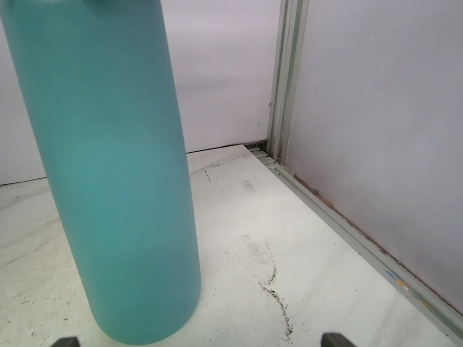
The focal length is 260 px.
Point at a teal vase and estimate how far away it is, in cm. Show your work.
Pixel: (108, 177)
Edge pixels: (44, 168), (180, 118)
Span in pixels = sqrt((180 - 44)^2 + (168 - 118)^2) = 145 px
Actual span: about 7.7 cm
Distance from the camera = focal length * actual span / span in pixels = 260 * 7.7 / 145 = 13.8 cm
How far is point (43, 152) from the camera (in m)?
0.134
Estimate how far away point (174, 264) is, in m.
0.176
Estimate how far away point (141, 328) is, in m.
0.191
